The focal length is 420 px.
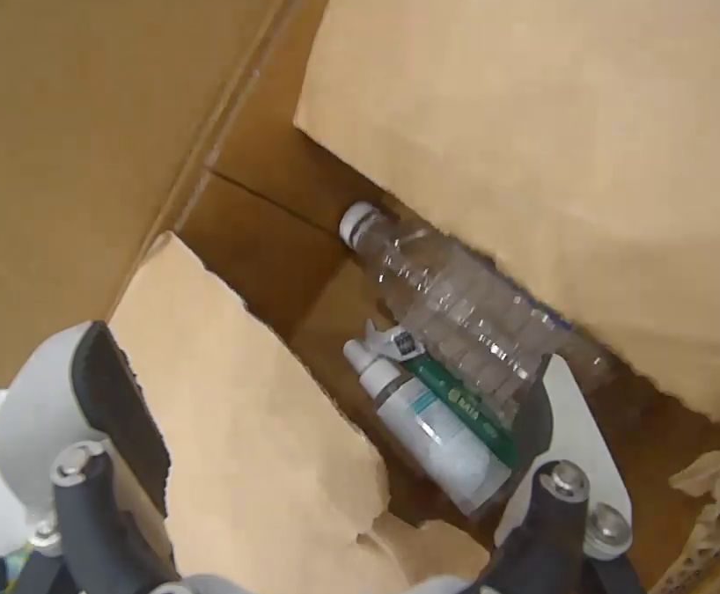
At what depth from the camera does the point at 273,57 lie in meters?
0.19

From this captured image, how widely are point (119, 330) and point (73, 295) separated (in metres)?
0.03

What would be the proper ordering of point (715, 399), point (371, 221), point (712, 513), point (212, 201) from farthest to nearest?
point (371, 221) → point (212, 201) → point (715, 399) → point (712, 513)

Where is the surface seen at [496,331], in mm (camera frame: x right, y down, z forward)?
(75, 19, 237)

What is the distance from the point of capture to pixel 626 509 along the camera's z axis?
8.1cm

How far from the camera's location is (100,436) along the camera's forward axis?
7.6cm

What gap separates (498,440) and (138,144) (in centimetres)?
24.4

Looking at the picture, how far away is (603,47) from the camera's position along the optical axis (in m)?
0.14

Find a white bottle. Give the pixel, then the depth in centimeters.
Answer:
(431, 432), 25.0 centimeters

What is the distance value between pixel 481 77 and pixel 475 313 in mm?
123

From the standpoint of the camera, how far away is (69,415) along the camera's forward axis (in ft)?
0.24

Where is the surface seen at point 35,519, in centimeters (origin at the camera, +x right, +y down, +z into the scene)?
(-6.2, 4.2, 7.0)

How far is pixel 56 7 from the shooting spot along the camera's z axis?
13.8cm

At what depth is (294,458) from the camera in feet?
0.49

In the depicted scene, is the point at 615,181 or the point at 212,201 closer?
the point at 615,181

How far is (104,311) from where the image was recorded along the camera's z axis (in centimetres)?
20.5

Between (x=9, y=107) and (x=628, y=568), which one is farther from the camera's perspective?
(x=9, y=107)

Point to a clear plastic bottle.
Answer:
(459, 300)

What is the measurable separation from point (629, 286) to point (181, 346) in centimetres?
17.4
